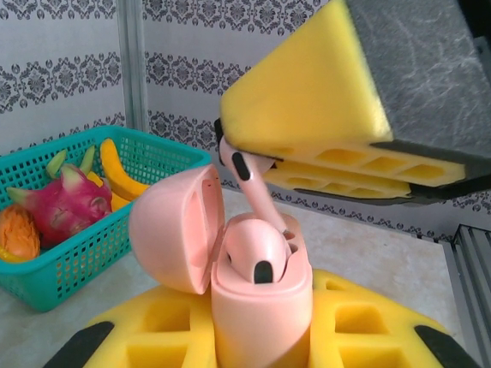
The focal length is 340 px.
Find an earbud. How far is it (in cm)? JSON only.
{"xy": [255, 247], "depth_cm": 6.3}
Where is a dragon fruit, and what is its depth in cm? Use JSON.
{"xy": [71, 203], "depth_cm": 45.0}
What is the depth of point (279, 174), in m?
0.10
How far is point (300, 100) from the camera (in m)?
0.07
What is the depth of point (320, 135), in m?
0.07
